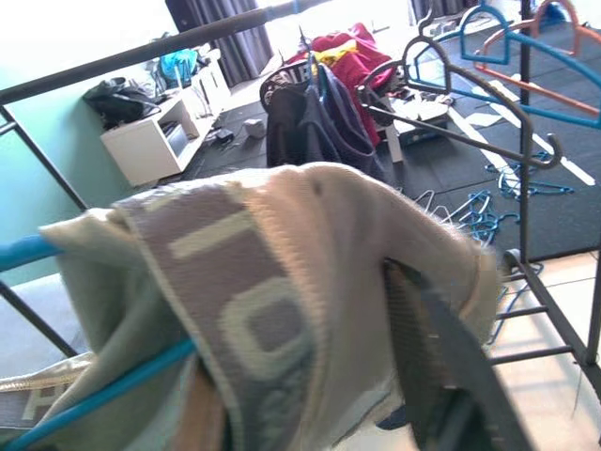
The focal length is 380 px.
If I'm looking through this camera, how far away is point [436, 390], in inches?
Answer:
About 2.8 inches.
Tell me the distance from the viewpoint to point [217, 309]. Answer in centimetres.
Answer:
About 7.4 centimetres.
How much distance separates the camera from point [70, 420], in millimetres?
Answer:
About 112 millimetres.
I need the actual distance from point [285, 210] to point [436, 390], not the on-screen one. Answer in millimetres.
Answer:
About 47 millimetres.
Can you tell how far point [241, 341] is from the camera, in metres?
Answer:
About 0.073 metres.
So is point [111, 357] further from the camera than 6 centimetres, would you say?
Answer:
Yep.
